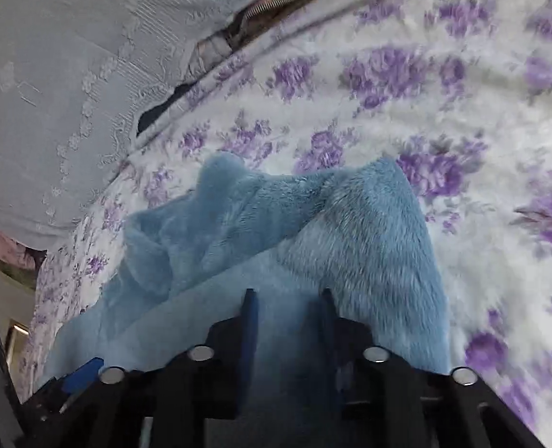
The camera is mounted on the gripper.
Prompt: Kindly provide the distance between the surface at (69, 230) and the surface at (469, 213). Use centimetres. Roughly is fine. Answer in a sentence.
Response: From the surface at (69, 230) to the surface at (469, 213) it is 109 cm.

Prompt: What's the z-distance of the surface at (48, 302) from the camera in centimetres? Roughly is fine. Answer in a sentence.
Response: From where the picture was taken, the surface at (48, 302) is about 72 cm away.

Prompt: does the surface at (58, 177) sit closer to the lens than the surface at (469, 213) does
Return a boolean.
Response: False

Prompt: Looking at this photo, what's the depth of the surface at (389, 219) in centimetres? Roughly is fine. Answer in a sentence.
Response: The z-distance from the camera to the surface at (389, 219) is 10 cm.

